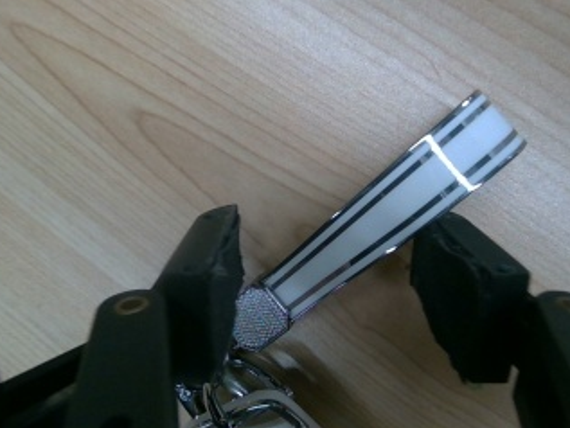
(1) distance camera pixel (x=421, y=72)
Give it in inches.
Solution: approximately 4.1 in
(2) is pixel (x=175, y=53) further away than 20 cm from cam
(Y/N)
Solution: N
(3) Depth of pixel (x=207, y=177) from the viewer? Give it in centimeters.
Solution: approximately 11.6 cm
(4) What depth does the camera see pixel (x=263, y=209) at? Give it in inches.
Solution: approximately 4.5 in
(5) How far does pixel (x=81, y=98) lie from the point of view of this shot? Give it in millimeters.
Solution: approximately 121 mm
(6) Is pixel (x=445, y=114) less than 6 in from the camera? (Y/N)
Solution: Y
